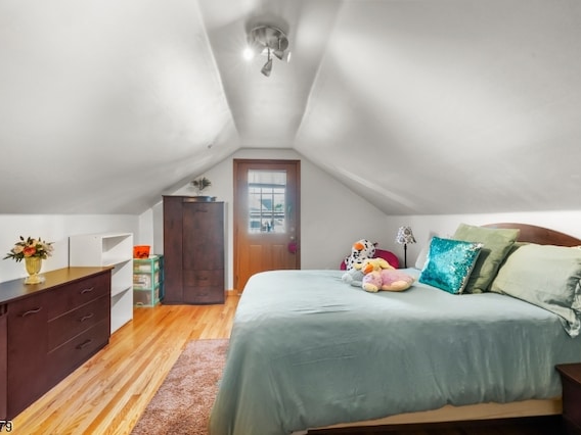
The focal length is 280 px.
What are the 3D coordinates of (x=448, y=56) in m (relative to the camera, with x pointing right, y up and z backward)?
(0.77, 0.79, -1.36)

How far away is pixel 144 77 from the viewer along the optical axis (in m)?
1.63

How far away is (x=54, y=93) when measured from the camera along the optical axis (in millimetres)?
1321

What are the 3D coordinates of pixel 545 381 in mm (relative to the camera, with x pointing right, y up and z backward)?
(1266, -816, -1397)

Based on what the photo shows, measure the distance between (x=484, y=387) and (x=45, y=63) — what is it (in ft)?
8.27

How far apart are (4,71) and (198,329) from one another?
2.57m

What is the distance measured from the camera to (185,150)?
2.90 m

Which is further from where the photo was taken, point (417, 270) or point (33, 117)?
point (417, 270)

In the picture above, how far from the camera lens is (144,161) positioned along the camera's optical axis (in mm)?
2570

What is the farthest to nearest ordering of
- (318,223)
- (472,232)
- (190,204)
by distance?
1. (318,223)
2. (190,204)
3. (472,232)

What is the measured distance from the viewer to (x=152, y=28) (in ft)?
4.54

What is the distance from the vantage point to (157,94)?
183cm

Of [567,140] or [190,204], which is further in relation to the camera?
[190,204]

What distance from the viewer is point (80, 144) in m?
1.76

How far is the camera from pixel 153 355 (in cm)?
235

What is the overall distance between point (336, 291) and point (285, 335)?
0.61 m

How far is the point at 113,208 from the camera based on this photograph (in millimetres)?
3226

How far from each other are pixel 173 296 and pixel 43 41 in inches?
128

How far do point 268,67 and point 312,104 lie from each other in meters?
0.91

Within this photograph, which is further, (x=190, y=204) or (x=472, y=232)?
(x=190, y=204)

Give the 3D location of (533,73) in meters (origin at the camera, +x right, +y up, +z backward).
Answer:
(1.04, 0.62, -1.20)

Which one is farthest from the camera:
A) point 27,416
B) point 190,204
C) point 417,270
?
point 190,204

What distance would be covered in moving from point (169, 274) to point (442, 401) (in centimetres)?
338
